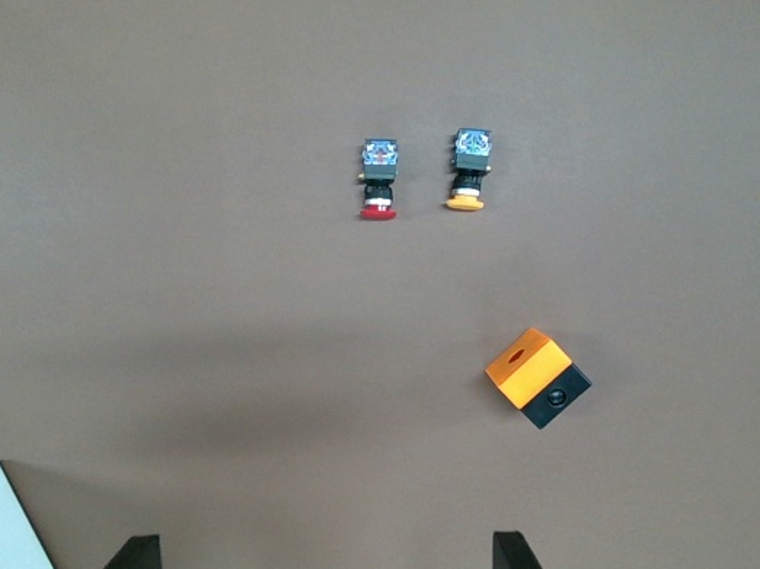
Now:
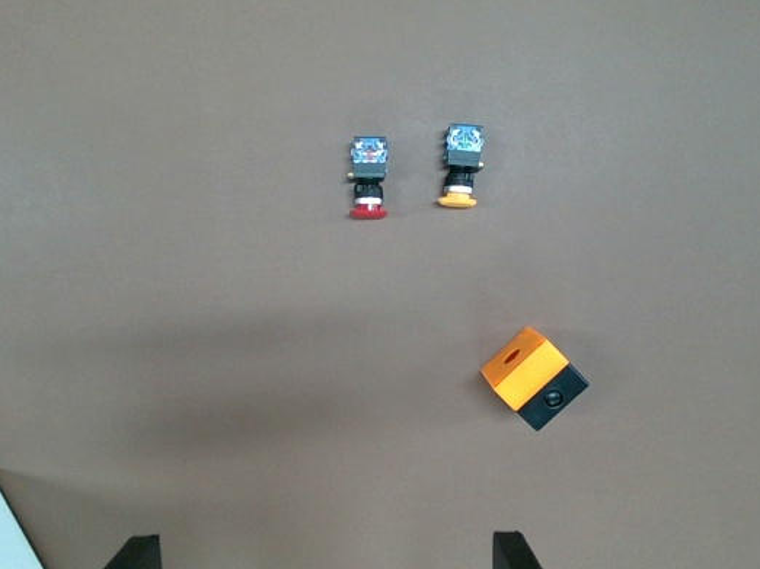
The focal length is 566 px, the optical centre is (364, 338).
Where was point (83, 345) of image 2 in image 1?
[95, 339]
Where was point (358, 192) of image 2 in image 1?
[369, 193]
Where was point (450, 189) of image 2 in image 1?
[458, 192]
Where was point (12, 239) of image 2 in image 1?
[28, 233]
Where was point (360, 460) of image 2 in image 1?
[365, 457]
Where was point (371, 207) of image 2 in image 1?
[381, 208]
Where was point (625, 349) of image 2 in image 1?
[627, 352]
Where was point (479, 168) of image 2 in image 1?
[487, 171]
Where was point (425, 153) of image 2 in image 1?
[434, 156]
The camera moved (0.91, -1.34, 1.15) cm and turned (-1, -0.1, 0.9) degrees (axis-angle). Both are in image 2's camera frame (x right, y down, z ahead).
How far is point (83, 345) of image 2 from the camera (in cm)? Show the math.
Match in image 1: (95, 339)
Lens distortion: small
Corrected for the turn = (95, 339) rotated by (1, 0.1, -0.9) degrees = (96, 333)
Shift in x = 96 − 83 = 13 px
Pixels from centre = 96 − 364 = -268 px
Depth = (focal length × move right − pixels from centre × move ahead) ÷ shift = (566 × 0.91 − (-268) × 1.15) ÷ 13 = (515.06 − (-308.2)) ÷ 13 = 823.26 ÷ 13 = 63.3 cm
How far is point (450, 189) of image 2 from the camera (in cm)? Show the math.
Match in image 1: (458, 192)
Lens distortion: small
Corrected for the turn = (458, 192) rotated by (1, 0.1, -0.9) degrees = (457, 180)
Shift in y = 180 − 189 = -9 px, too small to triangulate
Depth ≈ 56.6 cm
